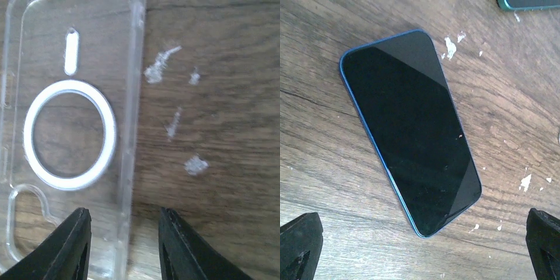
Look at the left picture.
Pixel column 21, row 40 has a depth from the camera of 12.5 centimeters.
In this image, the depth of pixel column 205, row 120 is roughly 9.6 centimeters.
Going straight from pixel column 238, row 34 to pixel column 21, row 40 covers 11.3 centimeters.
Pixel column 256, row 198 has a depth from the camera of 9.1 centimeters.
